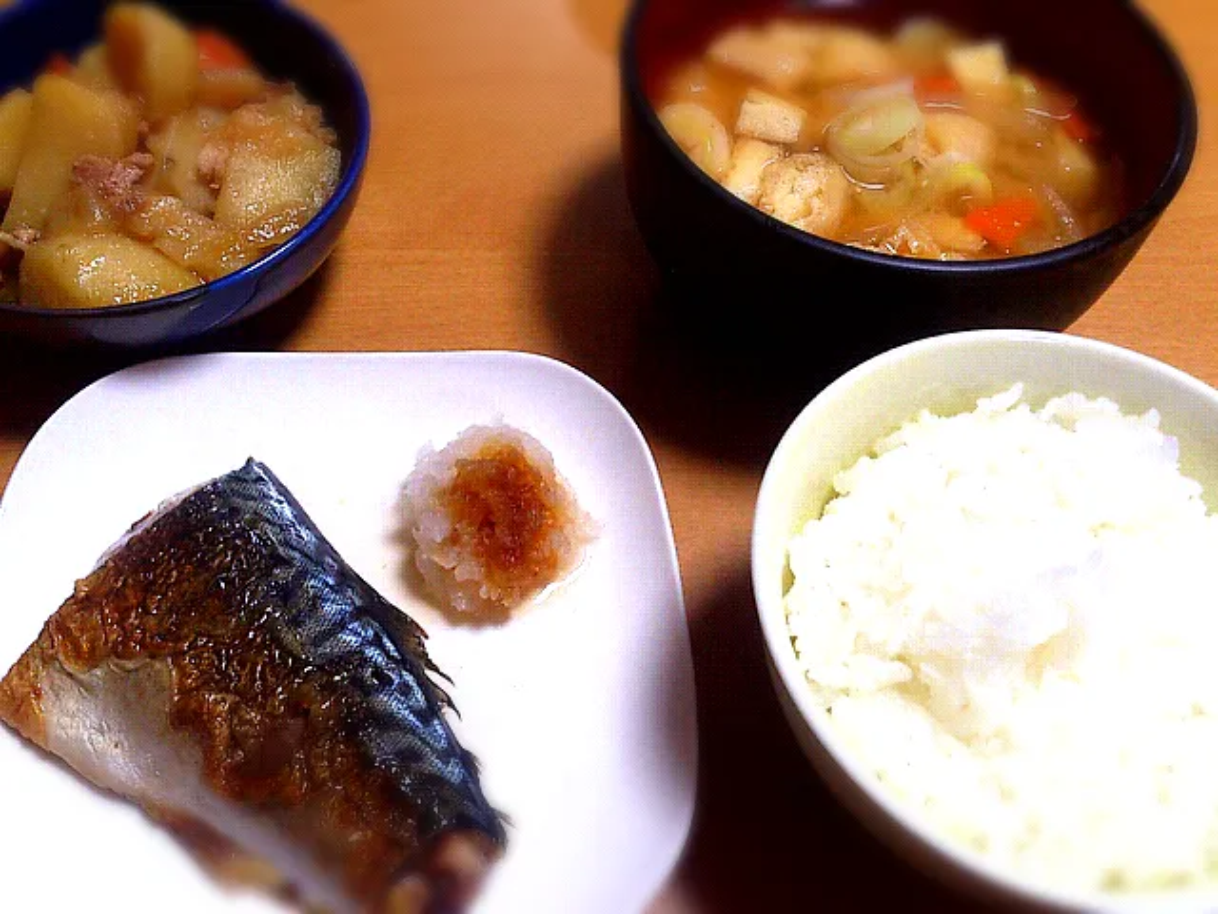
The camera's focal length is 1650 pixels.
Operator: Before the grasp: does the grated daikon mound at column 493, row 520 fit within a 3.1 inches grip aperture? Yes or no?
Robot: Yes
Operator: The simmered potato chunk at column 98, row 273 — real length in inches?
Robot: 1.5 inches
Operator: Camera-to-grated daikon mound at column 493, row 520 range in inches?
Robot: 14.2 inches
